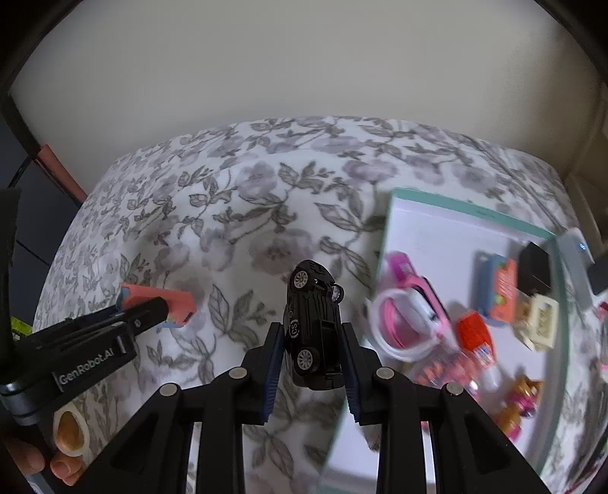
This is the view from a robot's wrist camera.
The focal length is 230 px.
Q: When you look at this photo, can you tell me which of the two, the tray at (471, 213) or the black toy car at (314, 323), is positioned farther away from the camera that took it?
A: tray
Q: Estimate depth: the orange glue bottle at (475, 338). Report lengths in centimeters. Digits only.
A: 15.1
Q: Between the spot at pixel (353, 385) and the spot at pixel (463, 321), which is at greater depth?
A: spot at pixel (463, 321)
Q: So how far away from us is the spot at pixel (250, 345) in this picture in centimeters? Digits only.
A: 20.8
